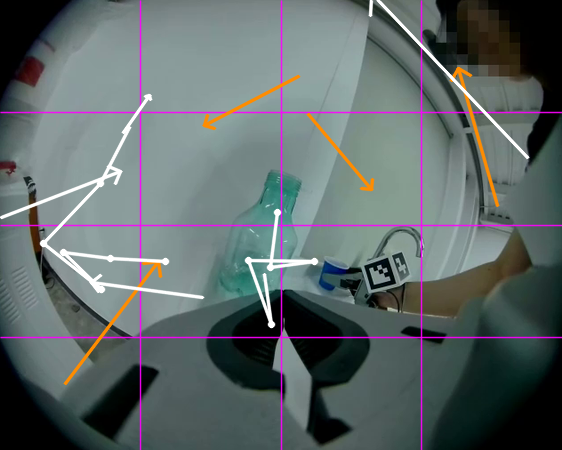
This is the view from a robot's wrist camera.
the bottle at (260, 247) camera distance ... 20.9 cm.
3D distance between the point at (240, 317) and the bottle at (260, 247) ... 14.6 cm.
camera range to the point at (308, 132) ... 32.6 cm.
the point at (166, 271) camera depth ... 32.9 cm.
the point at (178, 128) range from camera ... 26.2 cm.
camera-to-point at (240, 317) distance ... 6.4 cm.
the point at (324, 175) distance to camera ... 35.9 cm.
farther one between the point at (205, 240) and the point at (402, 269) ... The point at (205, 240).
